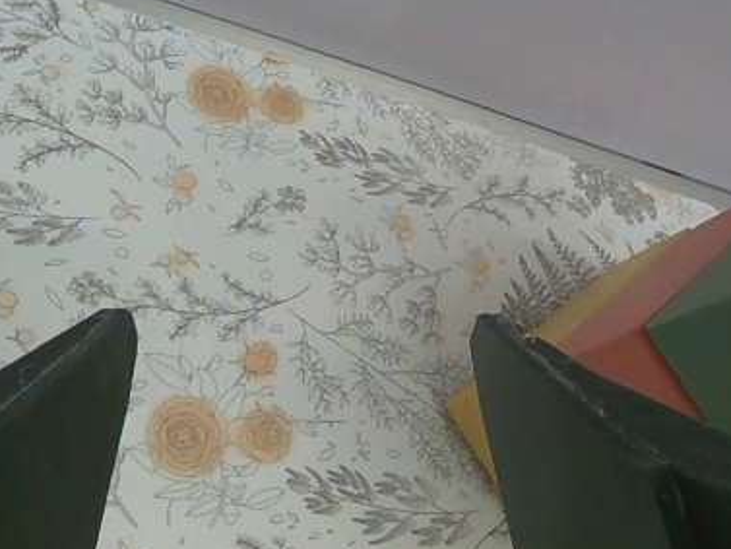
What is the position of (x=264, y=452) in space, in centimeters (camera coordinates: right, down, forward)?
(-5.1, 8.9, 38.2)

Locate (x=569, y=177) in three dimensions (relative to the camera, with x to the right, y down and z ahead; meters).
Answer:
(0.148, -0.071, 0.563)

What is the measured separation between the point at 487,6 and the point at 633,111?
0.164 meters

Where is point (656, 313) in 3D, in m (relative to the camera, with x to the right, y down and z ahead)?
(0.120, 0.016, 0.323)

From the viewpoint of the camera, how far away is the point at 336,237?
45.0 cm

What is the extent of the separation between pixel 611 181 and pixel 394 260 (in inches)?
8.48

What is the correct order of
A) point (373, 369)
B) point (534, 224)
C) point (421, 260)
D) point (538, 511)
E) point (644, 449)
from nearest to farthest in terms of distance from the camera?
point (644, 449), point (538, 511), point (373, 369), point (421, 260), point (534, 224)

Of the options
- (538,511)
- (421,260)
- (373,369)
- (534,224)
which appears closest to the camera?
(538,511)

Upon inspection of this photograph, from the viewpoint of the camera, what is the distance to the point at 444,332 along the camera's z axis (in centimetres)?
46.1

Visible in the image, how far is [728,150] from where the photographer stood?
62.7cm

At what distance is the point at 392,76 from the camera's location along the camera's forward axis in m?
0.539

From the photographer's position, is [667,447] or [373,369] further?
[373,369]

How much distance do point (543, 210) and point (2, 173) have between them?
1.149 feet

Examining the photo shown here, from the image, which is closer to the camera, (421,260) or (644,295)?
(644,295)

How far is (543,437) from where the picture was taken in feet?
0.366

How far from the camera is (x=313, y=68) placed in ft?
1.600

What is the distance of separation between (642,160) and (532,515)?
0.570m

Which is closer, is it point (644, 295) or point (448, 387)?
point (644, 295)

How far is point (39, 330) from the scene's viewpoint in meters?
0.351

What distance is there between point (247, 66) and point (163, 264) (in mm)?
147

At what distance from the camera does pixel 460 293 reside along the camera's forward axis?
0.478 m

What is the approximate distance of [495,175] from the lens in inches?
20.85

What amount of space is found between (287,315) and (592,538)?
1.083ft
